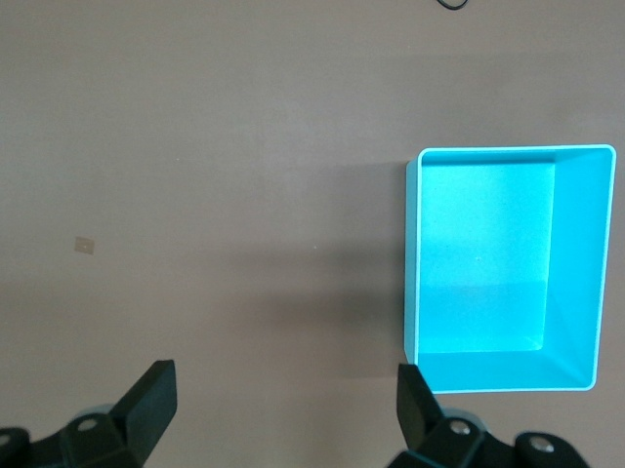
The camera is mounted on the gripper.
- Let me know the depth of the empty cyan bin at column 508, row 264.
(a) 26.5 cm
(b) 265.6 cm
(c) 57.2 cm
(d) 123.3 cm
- (c) 57.2 cm
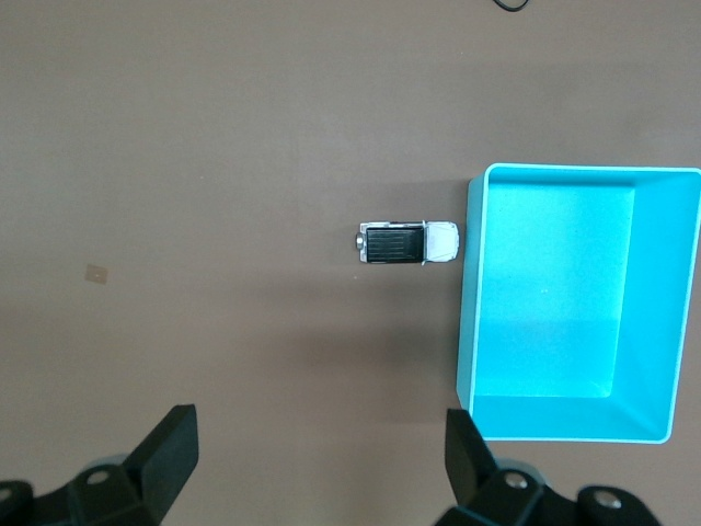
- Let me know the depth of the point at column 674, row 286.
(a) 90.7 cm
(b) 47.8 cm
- (b) 47.8 cm
